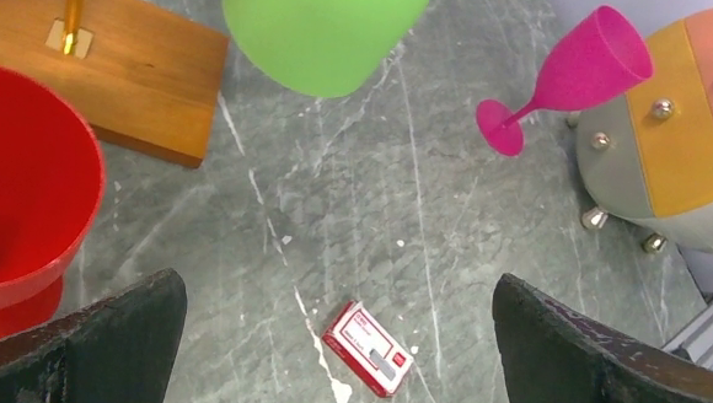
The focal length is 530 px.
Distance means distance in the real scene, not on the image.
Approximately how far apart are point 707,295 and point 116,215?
813 mm

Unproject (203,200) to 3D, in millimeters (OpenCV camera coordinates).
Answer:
(-113, 0, 394)

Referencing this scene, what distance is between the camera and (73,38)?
1.183ft

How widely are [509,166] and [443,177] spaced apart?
11.1cm

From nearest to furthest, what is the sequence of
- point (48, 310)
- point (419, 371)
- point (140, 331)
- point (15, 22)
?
point (140, 331)
point (48, 310)
point (15, 22)
point (419, 371)

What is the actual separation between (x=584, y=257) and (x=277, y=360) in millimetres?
411

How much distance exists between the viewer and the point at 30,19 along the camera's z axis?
0.357 m

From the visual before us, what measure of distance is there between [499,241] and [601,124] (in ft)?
0.705

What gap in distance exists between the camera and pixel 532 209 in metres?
0.602

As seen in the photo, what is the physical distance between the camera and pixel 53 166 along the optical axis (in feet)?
0.727

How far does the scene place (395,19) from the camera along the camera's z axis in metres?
0.225

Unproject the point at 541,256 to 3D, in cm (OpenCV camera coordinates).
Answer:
(20.3, 6.0, 57.9)

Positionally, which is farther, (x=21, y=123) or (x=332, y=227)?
(x=332, y=227)

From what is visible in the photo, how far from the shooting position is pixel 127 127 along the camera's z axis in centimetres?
36.5

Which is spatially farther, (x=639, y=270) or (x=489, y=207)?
(x=639, y=270)

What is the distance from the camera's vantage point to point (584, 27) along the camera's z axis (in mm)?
501

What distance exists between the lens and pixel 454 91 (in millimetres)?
610

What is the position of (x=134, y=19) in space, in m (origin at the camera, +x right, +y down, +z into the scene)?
(-0.166, -0.136, 0.400)

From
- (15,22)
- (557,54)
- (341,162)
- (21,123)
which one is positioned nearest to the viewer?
(21,123)

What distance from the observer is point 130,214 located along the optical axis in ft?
1.188

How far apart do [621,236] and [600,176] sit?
10.9cm

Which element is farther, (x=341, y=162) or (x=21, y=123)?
(x=341, y=162)

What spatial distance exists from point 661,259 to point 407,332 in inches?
18.04
